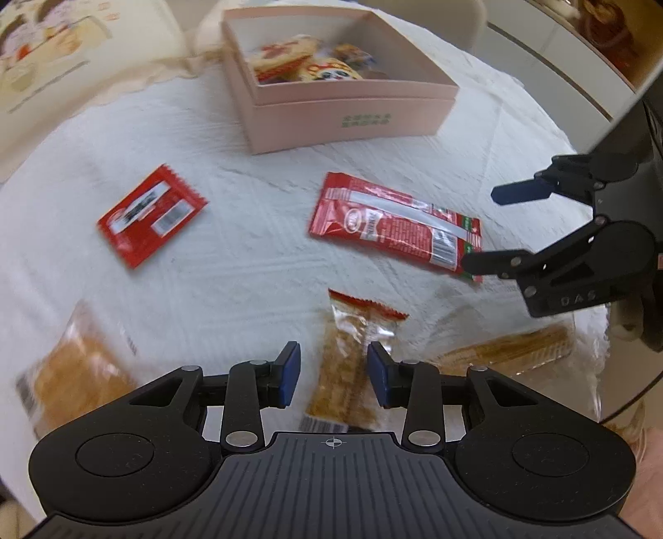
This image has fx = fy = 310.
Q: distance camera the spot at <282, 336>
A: 18.4 cm.
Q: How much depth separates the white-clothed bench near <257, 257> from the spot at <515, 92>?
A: 22.0 cm.
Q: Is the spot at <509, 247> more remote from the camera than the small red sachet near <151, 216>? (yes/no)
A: Yes.
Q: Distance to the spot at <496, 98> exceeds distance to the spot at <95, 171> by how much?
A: 18.2 cm.
